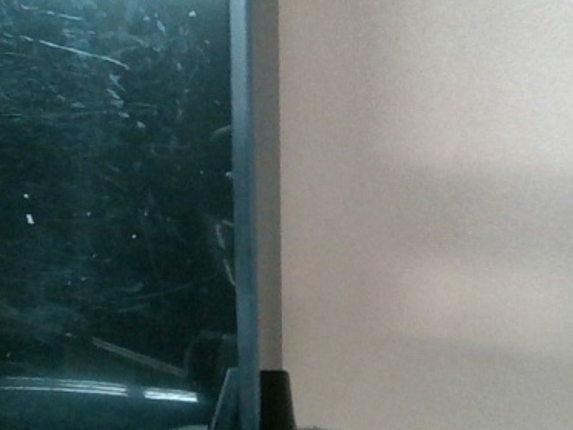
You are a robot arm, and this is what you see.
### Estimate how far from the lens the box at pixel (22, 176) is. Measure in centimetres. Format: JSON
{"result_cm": 22.7}

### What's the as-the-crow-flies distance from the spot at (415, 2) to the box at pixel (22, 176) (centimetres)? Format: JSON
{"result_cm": 15.8}

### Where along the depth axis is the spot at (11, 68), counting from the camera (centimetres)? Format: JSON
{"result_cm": 21.9}

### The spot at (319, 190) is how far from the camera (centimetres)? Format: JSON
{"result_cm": 22.0}

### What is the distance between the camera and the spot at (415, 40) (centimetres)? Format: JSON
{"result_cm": 20.3}

